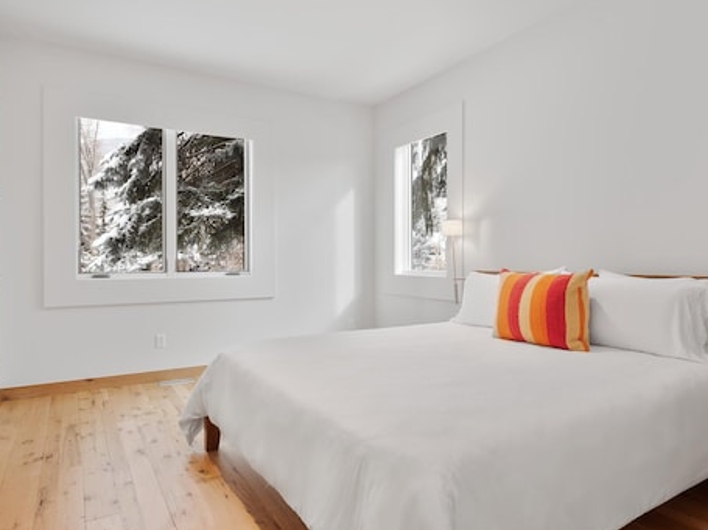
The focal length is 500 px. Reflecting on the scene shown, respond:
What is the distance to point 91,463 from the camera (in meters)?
2.61

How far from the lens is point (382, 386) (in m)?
1.84

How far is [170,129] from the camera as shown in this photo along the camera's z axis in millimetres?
4405

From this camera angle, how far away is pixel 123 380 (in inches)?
165

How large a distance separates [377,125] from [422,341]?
325 centimetres

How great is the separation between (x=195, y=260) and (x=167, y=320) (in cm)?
59

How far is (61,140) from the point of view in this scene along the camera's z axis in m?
3.98

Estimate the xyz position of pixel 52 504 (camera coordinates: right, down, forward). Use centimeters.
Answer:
(-126, 101, 220)

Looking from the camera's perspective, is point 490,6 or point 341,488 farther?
point 490,6

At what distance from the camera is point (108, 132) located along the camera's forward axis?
426cm

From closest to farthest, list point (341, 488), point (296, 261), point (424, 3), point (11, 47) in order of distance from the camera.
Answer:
point (341, 488) → point (424, 3) → point (11, 47) → point (296, 261)

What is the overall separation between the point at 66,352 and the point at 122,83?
2186 millimetres

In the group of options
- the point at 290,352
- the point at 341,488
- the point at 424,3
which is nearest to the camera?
the point at 341,488

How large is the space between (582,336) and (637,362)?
1.08 ft

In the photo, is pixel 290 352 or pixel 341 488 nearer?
pixel 341 488

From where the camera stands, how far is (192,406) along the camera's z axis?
2.70 metres

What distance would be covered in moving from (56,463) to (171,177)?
2534 millimetres

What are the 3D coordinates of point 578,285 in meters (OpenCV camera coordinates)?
(1.15, 0.10, 2.49)

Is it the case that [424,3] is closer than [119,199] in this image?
Yes

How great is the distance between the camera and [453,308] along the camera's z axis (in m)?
4.24

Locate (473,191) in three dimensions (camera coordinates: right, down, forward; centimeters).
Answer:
(98, -59, 399)

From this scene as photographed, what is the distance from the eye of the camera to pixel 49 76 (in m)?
3.93

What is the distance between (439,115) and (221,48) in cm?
186
